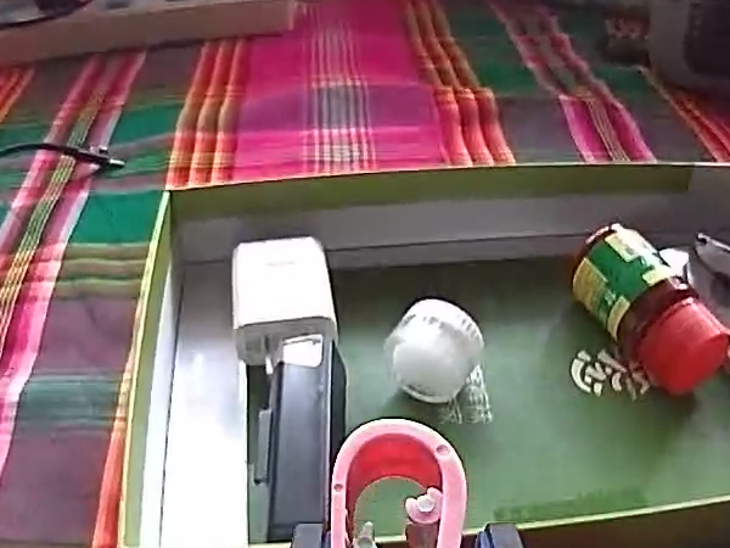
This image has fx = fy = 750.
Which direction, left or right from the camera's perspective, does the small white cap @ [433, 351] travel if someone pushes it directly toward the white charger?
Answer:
Left.
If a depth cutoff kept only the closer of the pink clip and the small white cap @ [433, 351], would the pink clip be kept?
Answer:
Yes.
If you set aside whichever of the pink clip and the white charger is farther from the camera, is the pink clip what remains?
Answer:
Yes.
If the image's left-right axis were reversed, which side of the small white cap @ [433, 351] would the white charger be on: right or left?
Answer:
Right.
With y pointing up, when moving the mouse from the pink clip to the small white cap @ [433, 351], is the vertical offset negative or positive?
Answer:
Positive.
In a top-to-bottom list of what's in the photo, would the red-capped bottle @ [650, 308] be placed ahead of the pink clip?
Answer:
Yes.
